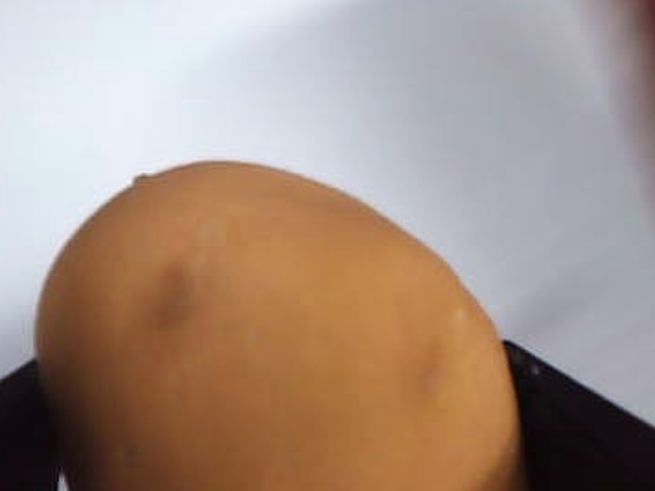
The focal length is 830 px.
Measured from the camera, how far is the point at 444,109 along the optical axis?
1.387 ft

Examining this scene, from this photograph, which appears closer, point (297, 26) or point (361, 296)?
point (361, 296)

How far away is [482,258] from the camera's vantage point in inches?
15.37

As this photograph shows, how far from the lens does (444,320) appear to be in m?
0.11

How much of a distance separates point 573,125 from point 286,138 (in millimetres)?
146

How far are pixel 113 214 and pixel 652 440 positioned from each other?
0.249 ft

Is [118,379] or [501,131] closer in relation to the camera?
[118,379]

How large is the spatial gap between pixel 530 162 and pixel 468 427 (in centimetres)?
32.3

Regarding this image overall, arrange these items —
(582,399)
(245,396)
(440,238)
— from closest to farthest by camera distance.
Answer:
1. (245,396)
2. (582,399)
3. (440,238)

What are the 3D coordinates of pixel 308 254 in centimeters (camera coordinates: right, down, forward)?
(-0.2, 0.1, 10.6)

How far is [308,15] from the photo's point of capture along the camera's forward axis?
437 millimetres

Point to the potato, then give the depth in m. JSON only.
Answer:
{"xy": [282, 405], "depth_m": 0.098}

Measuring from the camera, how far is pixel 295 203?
0.12 metres

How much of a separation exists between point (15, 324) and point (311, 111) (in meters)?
0.17

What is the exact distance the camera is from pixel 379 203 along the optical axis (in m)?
0.40

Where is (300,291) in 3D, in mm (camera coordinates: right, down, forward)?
(-3, 6, 103)

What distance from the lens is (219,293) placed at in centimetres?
10.1

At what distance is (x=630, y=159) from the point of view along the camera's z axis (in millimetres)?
423
